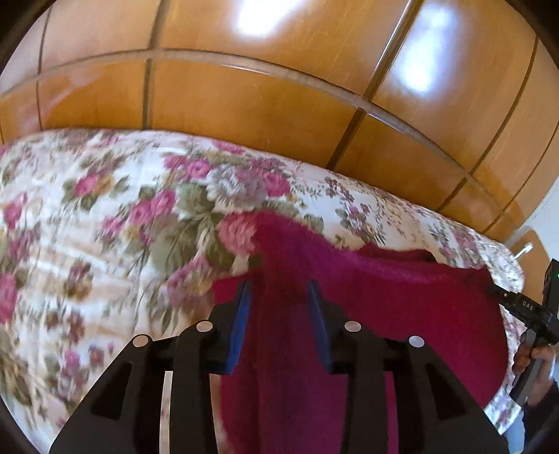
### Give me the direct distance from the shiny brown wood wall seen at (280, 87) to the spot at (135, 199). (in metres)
0.283 m

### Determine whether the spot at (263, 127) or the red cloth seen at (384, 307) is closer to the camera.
the red cloth seen at (384, 307)

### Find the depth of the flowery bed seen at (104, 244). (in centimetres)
15.9 cm

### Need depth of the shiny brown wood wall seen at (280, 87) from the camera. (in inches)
12.0 in

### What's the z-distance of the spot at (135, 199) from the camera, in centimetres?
19.8 cm

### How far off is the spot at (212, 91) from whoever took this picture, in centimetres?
30.2 cm

